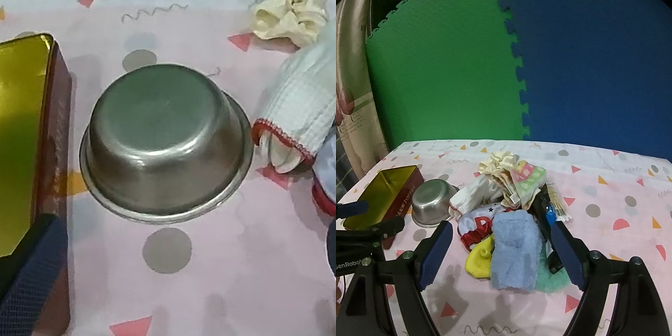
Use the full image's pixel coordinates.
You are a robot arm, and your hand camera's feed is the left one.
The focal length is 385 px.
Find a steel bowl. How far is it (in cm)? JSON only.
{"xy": [166, 140], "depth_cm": 23.7}
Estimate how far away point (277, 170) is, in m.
0.248
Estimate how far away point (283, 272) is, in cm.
21.4
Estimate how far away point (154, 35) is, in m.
0.362
